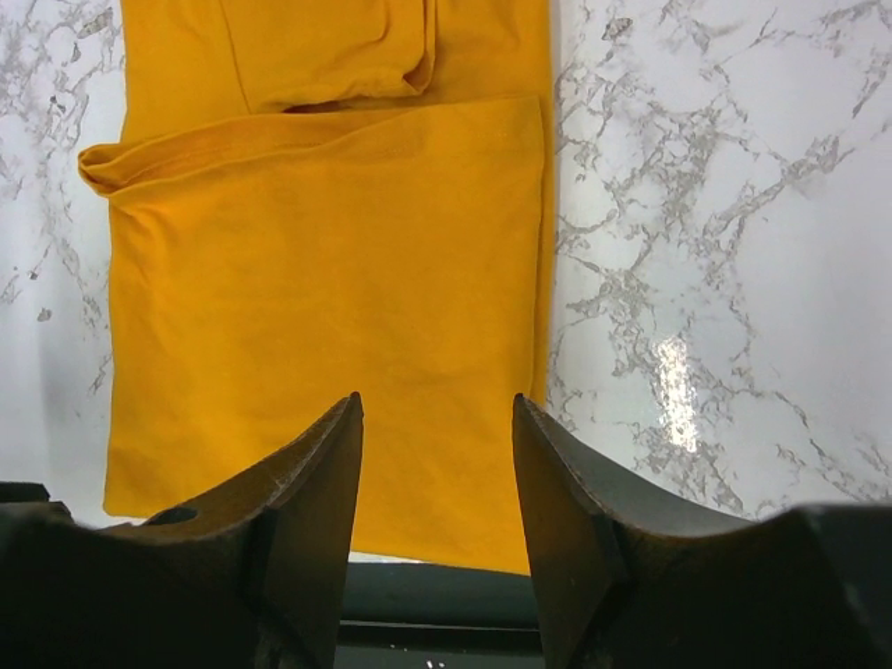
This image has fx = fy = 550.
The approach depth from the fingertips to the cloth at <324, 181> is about 14.3 centimeters.
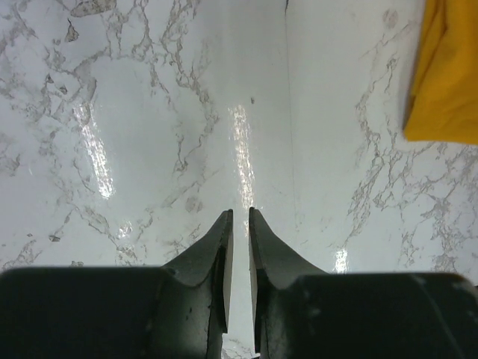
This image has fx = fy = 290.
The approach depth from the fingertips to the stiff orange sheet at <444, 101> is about 10.9 centimeters.
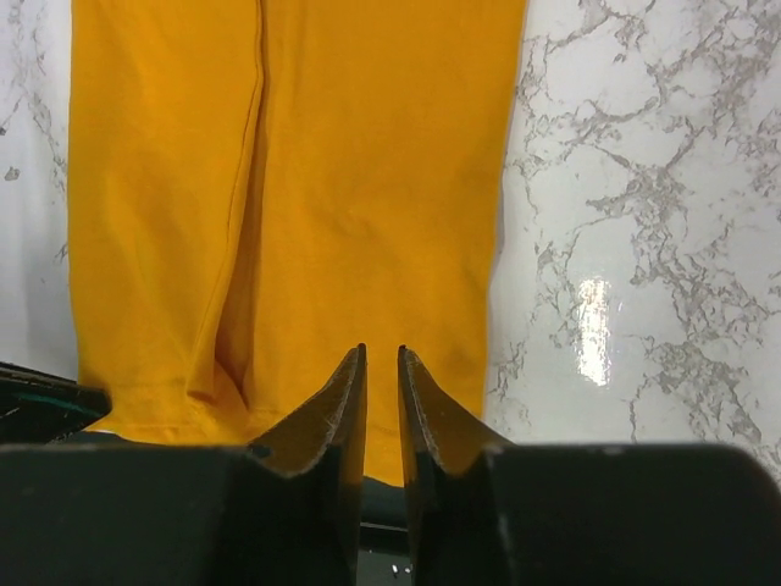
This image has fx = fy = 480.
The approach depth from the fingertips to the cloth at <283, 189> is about 9.1 centimeters.
